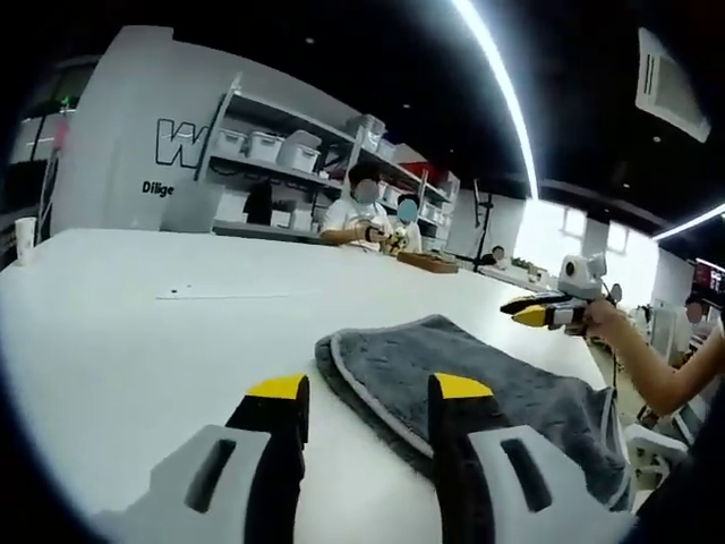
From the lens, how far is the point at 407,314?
17.66 inches

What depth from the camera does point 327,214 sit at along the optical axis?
1.51m

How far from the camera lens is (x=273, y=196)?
8.379 ft

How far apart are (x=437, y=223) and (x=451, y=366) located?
4.36 meters

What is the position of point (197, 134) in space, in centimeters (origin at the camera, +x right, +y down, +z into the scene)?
(-168.2, -136.7, 164.2)

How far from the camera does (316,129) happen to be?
6.972ft

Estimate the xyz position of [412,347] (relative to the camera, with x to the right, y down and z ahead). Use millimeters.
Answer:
(53, 87, 265)

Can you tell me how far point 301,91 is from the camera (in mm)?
2284

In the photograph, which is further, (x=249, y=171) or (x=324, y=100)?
(x=324, y=100)

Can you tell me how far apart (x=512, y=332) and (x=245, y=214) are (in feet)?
7.27

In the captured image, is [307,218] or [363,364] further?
[307,218]

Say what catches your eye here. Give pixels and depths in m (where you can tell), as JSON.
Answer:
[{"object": "white table", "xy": [136, 329]}, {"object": "towel", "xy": [499, 360], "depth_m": 0.258}]

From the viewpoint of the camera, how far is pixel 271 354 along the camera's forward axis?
22.0cm

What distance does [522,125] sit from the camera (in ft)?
6.37

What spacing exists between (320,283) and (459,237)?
558.0 cm

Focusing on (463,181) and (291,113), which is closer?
(291,113)

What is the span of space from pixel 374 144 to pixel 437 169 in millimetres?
2698

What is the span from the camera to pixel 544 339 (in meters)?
0.45
